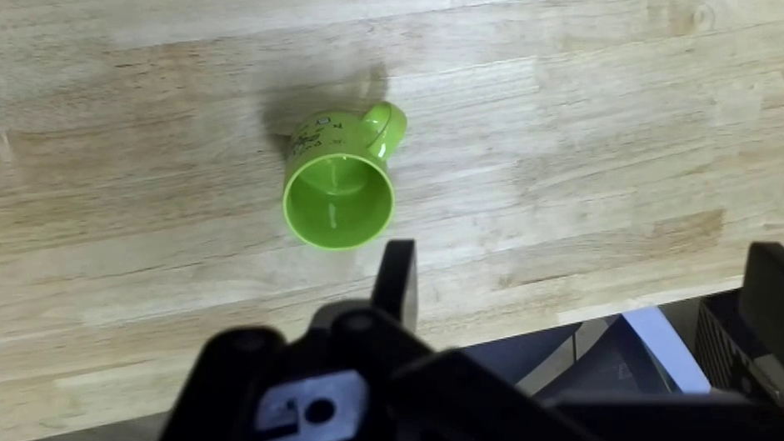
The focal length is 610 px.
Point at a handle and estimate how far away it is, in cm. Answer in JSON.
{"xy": [386, 118], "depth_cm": 50.5}
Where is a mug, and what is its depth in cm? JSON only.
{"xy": [337, 202], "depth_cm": 54.5}
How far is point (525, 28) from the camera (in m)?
0.539
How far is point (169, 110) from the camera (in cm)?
50.5
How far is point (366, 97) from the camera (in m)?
0.536
